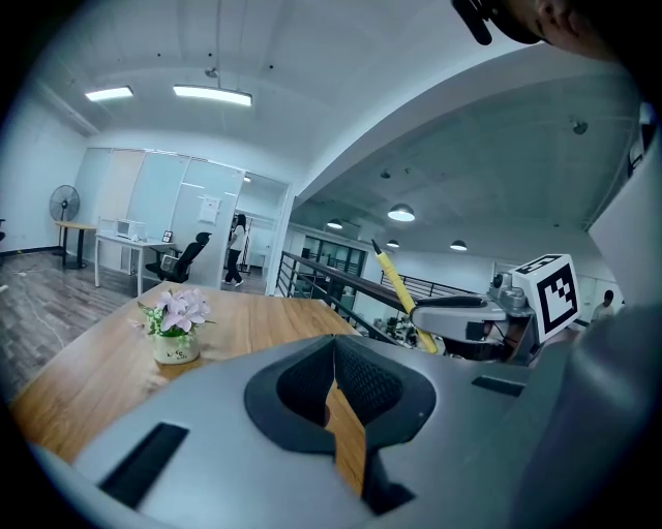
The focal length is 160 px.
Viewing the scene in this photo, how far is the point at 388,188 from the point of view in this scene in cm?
381.5

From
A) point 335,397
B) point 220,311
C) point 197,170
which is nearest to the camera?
point 335,397

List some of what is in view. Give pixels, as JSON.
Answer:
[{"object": "knife", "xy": [398, 292]}]

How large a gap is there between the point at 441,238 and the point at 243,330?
603.8 centimetres

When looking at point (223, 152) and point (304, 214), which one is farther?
point (304, 214)

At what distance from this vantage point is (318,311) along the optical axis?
87.5 centimetres

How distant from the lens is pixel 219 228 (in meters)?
2.58

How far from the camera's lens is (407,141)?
221.6 centimetres

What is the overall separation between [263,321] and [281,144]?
3.59 meters

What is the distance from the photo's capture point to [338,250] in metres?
5.62

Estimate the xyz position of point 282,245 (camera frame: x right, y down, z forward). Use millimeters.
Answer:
(-1026, -363, 3208)

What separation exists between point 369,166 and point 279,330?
12.365 ft

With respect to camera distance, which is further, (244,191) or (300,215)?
(300,215)

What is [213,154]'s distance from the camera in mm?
2247

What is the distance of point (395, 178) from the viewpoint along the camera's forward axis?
10.893ft

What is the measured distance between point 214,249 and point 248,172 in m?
1.67

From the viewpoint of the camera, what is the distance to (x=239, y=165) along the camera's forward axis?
2.53 metres

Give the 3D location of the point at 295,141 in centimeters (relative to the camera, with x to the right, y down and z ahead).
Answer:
(-78.6, -265.8, 285.6)
